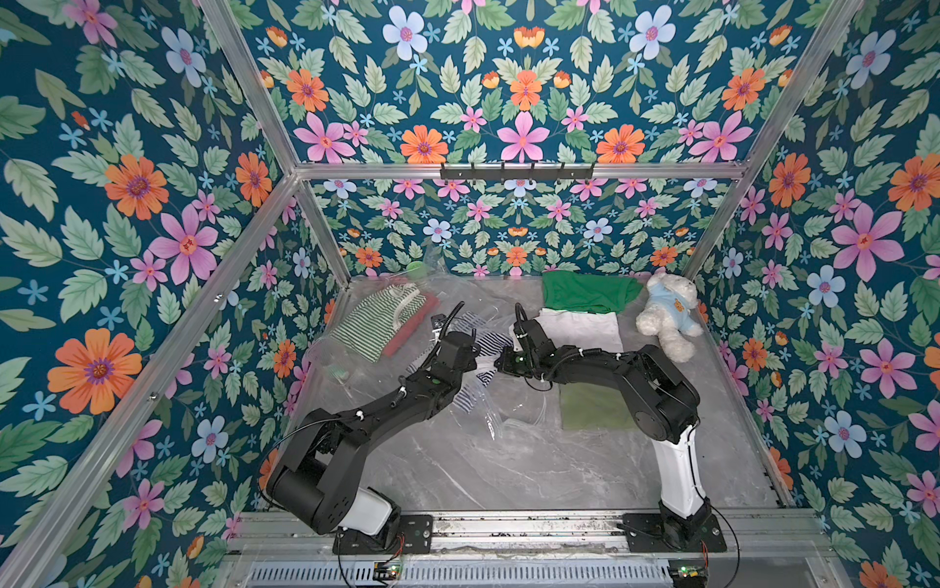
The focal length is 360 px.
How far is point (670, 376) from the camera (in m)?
0.571
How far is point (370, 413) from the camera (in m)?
0.516
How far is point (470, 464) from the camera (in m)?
0.846
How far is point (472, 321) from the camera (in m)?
0.969
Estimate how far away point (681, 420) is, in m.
0.549
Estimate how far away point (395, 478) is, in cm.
82.9
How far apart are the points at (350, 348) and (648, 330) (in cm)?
83.6
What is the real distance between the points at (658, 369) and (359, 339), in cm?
79.2
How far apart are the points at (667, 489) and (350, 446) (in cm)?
54.4
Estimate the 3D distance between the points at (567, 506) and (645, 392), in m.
0.393
